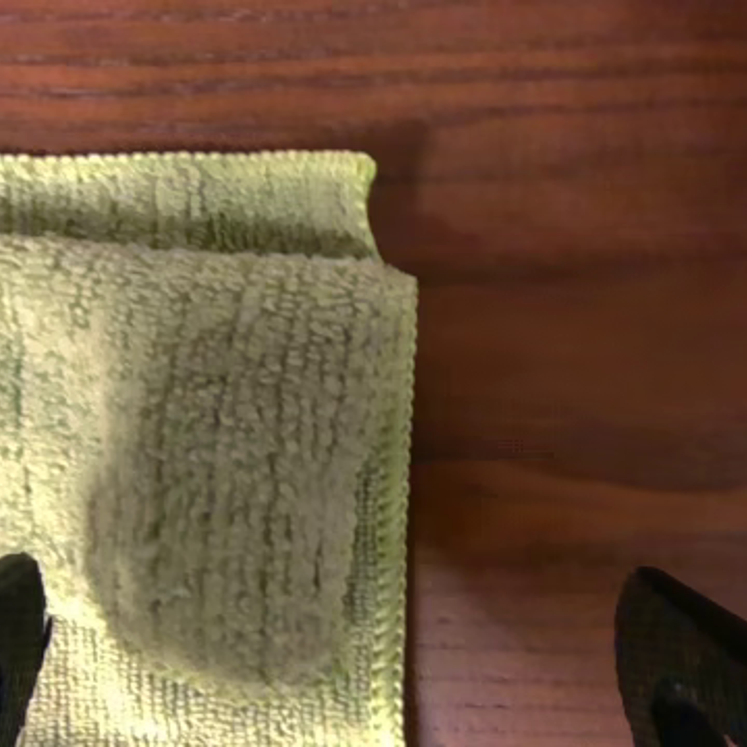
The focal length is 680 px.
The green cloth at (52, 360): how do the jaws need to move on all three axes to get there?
Go 43 millimeters left, 28 millimeters up and 26 millimeters forward.
